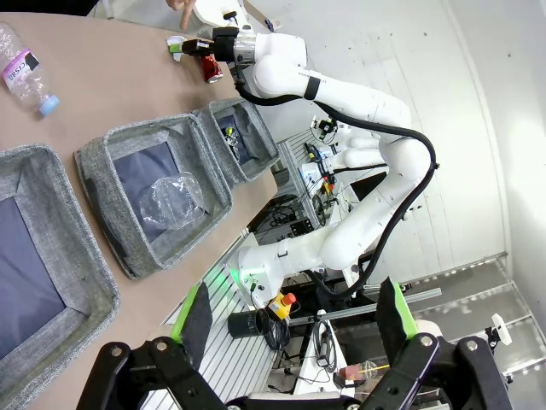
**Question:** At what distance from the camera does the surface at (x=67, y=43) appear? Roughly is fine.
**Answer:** 41cm, roughly.

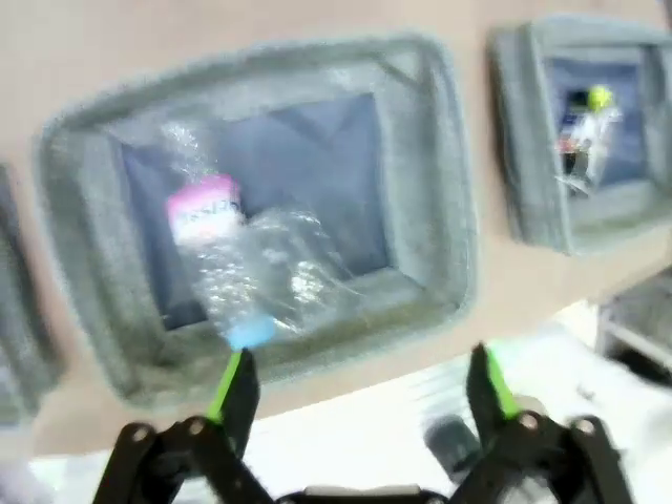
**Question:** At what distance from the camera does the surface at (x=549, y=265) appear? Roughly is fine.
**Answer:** 39cm, roughly.

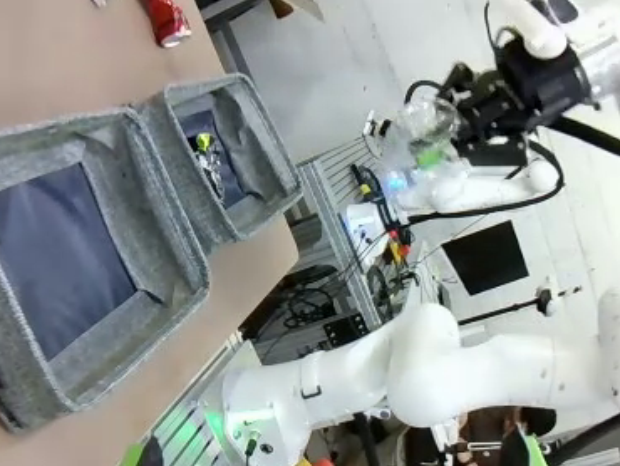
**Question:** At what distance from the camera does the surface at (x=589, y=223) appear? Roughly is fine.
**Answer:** 332cm, roughly.

